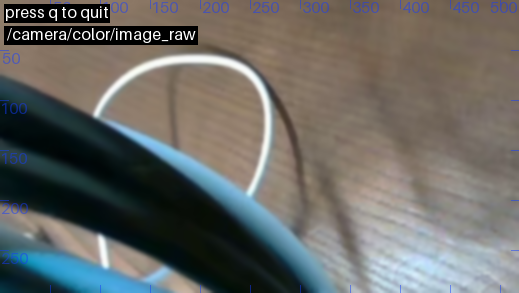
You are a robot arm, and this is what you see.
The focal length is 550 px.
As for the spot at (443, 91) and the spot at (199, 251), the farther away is the spot at (443, 91).
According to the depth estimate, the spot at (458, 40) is 17.8 centimeters from the camera.
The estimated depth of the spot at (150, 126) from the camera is 26.5 centimeters.
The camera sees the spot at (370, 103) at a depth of 19.6 centimeters.
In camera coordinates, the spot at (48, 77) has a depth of 32.1 centimeters.
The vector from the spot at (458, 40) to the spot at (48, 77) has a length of 22.9 centimeters.
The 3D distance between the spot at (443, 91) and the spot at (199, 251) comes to 12.2 centimeters.
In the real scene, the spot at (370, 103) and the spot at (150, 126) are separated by 11.3 centimeters, point to point.
